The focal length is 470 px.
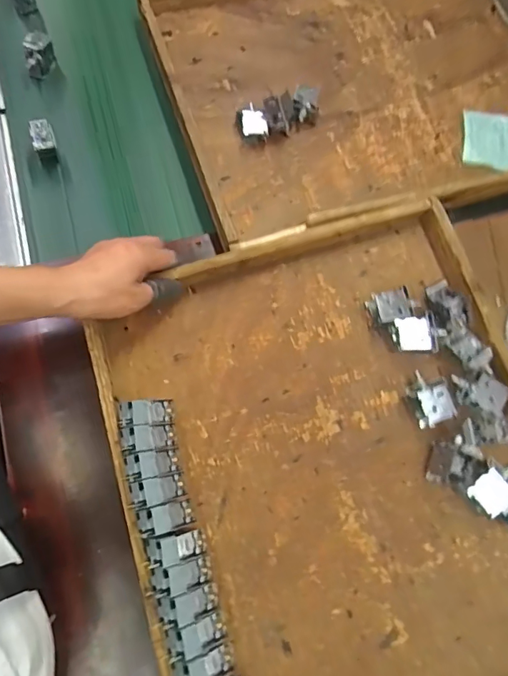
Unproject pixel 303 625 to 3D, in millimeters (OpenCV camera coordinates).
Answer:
(44, 262, 430)

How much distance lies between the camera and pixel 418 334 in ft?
1.565

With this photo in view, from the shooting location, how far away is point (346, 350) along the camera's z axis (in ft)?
1.623

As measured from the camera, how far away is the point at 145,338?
1.609 ft

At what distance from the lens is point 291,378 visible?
48.7 cm

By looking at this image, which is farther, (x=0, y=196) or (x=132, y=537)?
(x=0, y=196)

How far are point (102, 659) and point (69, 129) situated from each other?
2.718 feet

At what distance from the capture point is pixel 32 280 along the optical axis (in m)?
0.389

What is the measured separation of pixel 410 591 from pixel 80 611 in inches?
12.12

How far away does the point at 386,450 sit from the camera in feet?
1.553

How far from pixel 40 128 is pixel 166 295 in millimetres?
244

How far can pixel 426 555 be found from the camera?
44.6cm

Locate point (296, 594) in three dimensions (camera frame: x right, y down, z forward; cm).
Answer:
(3.8, 23.7, 43.6)

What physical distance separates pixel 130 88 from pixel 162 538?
75.8cm

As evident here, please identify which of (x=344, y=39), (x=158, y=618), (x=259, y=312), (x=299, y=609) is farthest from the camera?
(x=344, y=39)

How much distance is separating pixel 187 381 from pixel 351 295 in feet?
0.642

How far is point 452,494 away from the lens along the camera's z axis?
1.517ft

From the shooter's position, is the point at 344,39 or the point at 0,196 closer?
the point at 0,196

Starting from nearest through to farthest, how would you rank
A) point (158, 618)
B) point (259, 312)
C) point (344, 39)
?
point (158, 618)
point (259, 312)
point (344, 39)

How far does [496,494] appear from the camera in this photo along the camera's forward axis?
1.447ft

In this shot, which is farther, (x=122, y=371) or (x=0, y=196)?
(x=0, y=196)

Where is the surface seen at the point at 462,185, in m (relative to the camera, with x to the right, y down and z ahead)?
(0.242, -0.178, 0.567)

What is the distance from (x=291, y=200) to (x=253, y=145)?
0.087 metres
